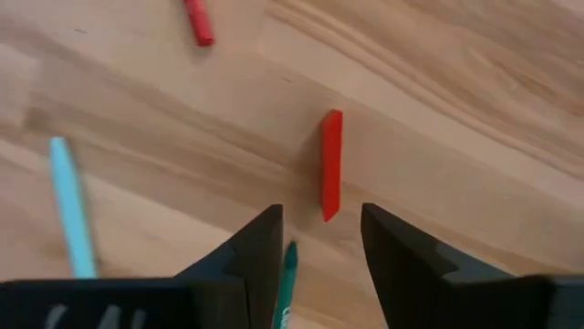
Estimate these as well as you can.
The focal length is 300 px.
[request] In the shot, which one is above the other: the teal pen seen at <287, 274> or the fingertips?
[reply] In the shot, the fingertips are above the teal pen seen at <287, 274>.
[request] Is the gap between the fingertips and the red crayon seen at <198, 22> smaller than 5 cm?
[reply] No
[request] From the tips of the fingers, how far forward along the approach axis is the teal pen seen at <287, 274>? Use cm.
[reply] Roughly 3.2 cm ahead of the tips.
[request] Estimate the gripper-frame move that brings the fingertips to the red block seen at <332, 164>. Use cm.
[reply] Approximately 0.7 cm to the right, 0.5 cm up and 3.9 cm forward.
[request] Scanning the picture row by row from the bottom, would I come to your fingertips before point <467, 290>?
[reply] No.
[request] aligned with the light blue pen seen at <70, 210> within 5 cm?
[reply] No
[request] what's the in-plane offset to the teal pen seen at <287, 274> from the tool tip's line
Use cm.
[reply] 1.6 cm to the left and 5.5 cm down to line up with the teal pen seen at <287, 274>.
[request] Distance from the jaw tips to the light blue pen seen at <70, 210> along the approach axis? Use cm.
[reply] About 3.3 cm, forward only.
